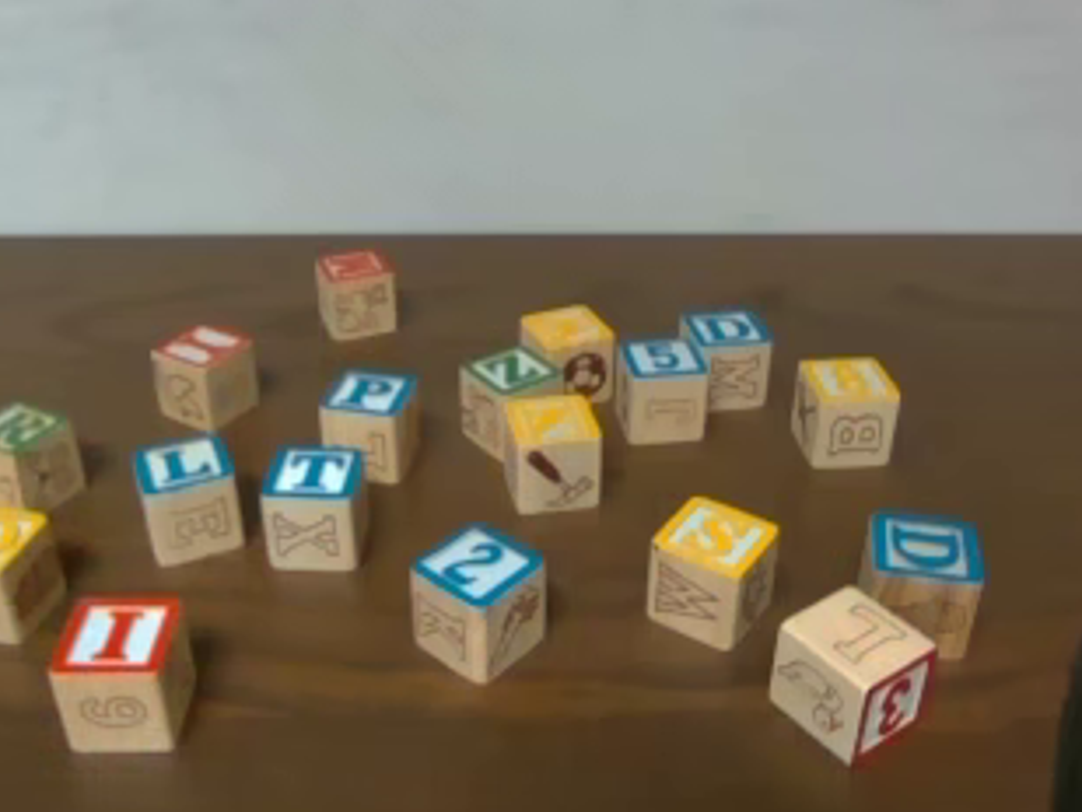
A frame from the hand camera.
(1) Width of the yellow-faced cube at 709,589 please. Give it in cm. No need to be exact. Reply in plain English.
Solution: The yellow-faced cube at 709,589 has a width of 4 centimetres.
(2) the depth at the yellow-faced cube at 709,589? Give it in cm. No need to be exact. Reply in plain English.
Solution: From where the picture was taken, the yellow-faced cube at 709,589 is about 34 centimetres away.
